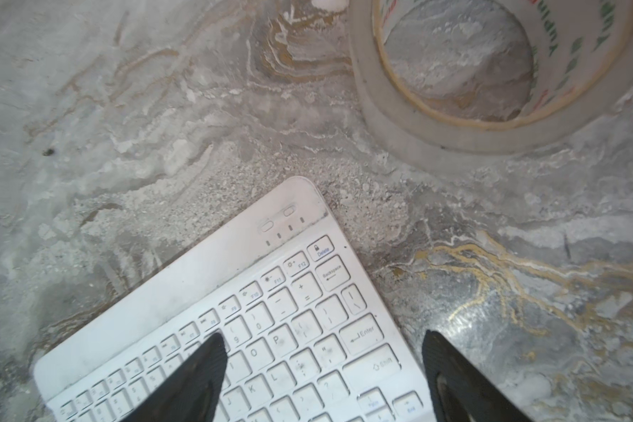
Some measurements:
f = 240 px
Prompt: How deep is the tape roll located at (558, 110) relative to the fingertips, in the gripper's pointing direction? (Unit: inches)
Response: 1 in forward.

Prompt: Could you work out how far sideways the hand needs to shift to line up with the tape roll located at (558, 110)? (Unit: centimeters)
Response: About 8 cm to the right.

